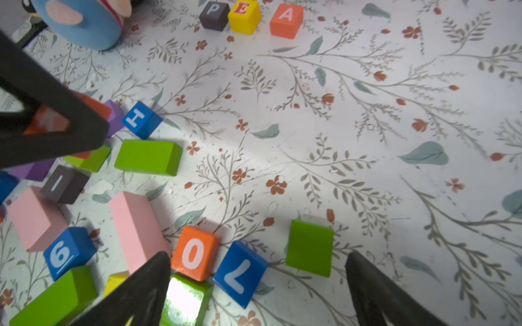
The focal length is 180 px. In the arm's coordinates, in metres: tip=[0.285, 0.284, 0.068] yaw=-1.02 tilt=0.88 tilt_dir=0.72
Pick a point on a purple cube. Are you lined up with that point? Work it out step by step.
Purple cube: at (117, 118)
Where the gripper would land if lowered straight down: (273, 258)
Error right in the picture ~ -0.170 m
Error up in the picture ~ 0.130 m
Picture right, in the arm's axes = (cos(yaw), sin(yaw)) = (cos(-1.02), sin(-1.02)) = (0.523, -0.852)
Picture up, in the arm's axes = (-sin(yaw), cos(yaw)) = (0.852, 0.523)
Move = error right * picture right + error up * picture up = -0.170 * (0.523, -0.852) + 0.130 * (0.852, 0.523) = (0.022, 0.213) m
New position = tip + move = (0.285, 0.284) + (0.022, 0.213) = (0.307, 0.497) m
Length of the move = sqrt(0.022**2 + 0.213**2) = 0.214 m
Lined up (within 0.02 m)? 0.214 >= 0.02, so no
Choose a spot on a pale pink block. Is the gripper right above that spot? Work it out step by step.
Pale pink block: at (138, 230)
Where the gripper would land if lowered straight down: (273, 258)
Error right in the picture ~ -0.099 m
Error up in the picture ~ 0.018 m
Picture right, in the arm's axes = (cos(yaw), sin(yaw)) = (cos(-1.02), sin(-1.02)) = (0.523, -0.852)
Picture up, in the arm's axes = (-sin(yaw), cos(yaw)) = (0.852, 0.523)
Move = error right * picture right + error up * picture up = -0.099 * (0.523, -0.852) + 0.018 * (0.852, 0.523) = (-0.036, 0.094) m
New position = tip + move = (0.285, 0.284) + (-0.036, 0.094) = (0.249, 0.378) m
Length of the move = sqrt((-0.036)**2 + 0.094**2) = 0.101 m
Lined up (within 0.02 m)? 0.101 >= 0.02, so no
